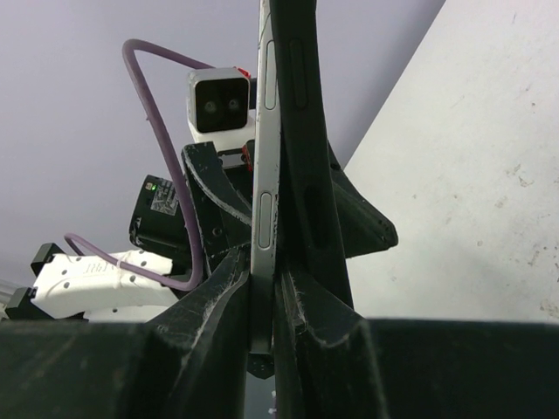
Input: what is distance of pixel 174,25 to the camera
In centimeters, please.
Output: Estimated at 63 centimeters.
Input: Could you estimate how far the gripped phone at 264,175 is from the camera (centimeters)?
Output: Around 11 centimeters.
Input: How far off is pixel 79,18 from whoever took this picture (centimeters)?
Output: 60 centimeters, roughly.
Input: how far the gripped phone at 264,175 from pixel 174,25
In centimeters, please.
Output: About 62 centimeters.
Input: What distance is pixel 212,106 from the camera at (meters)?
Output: It's roughly 0.28 meters from the lens.
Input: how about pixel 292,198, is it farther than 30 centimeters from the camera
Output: No
